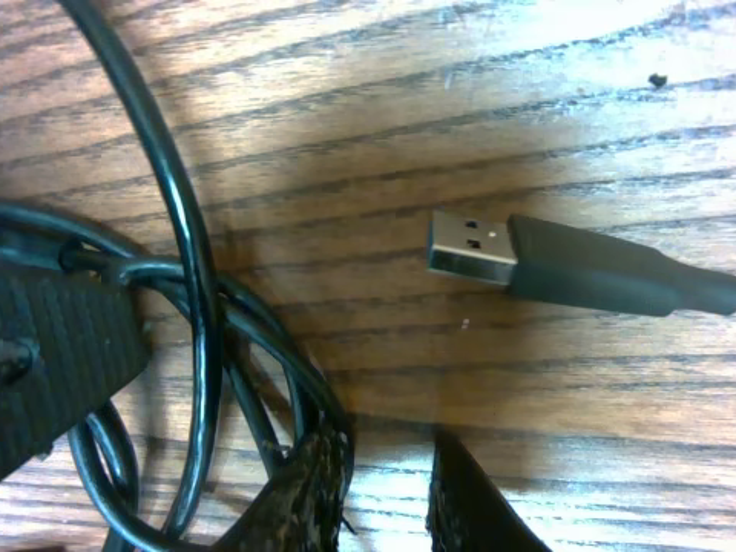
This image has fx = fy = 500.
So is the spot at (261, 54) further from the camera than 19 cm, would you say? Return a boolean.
false

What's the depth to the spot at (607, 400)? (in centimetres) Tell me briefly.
That's 8.8 cm.

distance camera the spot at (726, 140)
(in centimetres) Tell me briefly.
The depth is 7.6 cm.

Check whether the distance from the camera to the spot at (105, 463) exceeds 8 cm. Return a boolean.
true

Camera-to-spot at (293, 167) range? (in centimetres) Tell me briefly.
Its depth is about 9.1 cm.

